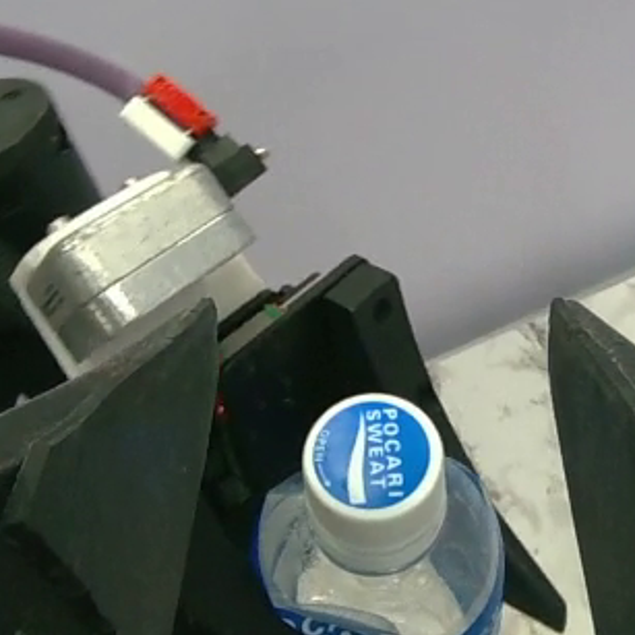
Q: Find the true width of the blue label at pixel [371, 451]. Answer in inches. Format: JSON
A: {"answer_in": 0.9}
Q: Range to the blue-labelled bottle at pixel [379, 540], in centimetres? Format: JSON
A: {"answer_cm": 17.1}
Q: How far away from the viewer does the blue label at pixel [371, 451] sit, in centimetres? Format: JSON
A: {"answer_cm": 17.2}
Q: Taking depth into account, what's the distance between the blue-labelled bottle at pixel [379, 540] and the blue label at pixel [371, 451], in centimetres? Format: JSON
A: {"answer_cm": 1.9}
